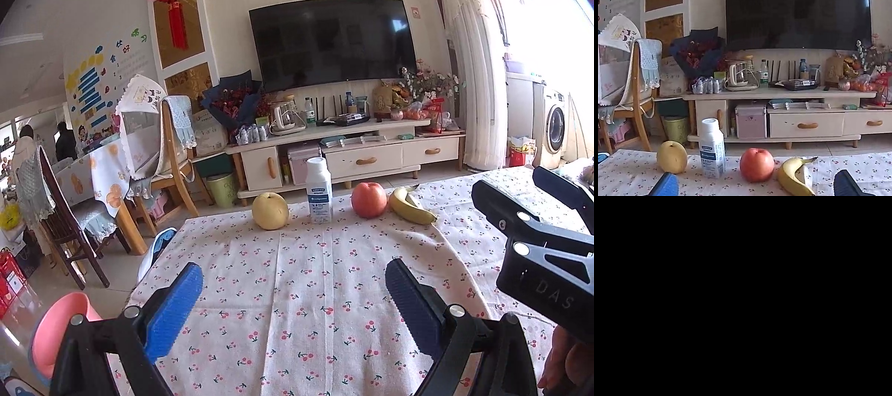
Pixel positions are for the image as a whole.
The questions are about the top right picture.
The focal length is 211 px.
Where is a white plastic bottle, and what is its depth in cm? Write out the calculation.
Pixel: (711, 149)
Opposite edges: (699, 149), (724, 147)
Size in the image = sqrt((724 - 699)^2 + (149 - 147)^2) = 25 px
Physical size ≈ 5.9 cm
Distance = focal length * physical size / size in the image = 211 * 5.9 / 25 = 49.8 cm
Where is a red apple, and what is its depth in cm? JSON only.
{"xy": [756, 165], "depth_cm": 44.4}
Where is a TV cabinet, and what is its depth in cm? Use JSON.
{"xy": [791, 116], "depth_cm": 149.2}
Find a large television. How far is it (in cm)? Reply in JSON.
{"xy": [797, 10], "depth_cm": 151.6}
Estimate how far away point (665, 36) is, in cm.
169.2
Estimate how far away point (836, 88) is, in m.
1.532
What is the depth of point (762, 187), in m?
0.438
